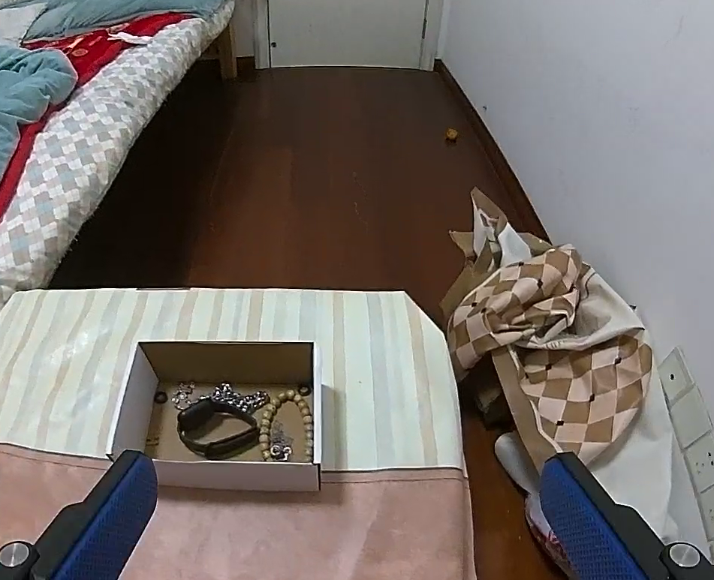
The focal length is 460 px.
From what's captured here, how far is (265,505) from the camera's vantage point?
1.237 ft

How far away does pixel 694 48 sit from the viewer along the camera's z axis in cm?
57.2

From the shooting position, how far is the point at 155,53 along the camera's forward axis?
1139 mm

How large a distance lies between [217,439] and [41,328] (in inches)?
11.66

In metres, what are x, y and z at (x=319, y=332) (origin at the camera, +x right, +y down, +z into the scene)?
(-0.042, 0.047, 0.513)

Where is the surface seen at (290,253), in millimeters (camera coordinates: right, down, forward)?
(-181, -99, 1253)

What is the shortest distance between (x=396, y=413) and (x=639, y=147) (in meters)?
0.766

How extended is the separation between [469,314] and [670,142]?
52.1 centimetres

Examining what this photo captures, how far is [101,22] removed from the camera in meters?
1.419

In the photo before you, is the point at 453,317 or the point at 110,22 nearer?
the point at 453,317

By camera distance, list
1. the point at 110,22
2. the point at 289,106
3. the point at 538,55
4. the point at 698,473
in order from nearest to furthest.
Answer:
the point at 698,473
the point at 538,55
the point at 110,22
the point at 289,106

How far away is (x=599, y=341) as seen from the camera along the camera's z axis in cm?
73.9

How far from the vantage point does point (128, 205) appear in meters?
1.372

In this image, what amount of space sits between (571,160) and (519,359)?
59.2cm

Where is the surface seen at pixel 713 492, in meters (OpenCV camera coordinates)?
(0.599, 0.322, 0.544)

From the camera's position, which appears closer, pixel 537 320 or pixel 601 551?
pixel 601 551

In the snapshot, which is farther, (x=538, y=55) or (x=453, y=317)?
(x=538, y=55)

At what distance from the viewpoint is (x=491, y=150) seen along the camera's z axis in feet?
5.354

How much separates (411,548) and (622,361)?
0.564m

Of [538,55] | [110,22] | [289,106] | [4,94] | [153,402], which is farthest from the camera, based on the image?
[289,106]

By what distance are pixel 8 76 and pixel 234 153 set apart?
908mm

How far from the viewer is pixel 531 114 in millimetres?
1302

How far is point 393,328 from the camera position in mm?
513
